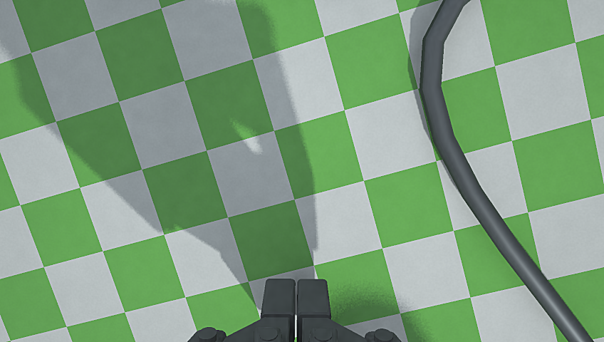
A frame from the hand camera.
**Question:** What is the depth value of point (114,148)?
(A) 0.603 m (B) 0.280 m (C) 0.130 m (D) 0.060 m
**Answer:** (C) 0.130 m

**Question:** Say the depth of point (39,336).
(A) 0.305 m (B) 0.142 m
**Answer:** (B) 0.142 m

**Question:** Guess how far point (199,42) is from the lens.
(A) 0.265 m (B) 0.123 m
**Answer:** (B) 0.123 m

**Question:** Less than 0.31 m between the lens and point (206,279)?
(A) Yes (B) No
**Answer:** (A) Yes

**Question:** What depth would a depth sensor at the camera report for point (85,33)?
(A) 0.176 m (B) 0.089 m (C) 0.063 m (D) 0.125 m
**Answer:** (D) 0.125 m

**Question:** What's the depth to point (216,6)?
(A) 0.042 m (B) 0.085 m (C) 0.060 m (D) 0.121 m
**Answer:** (D) 0.121 m

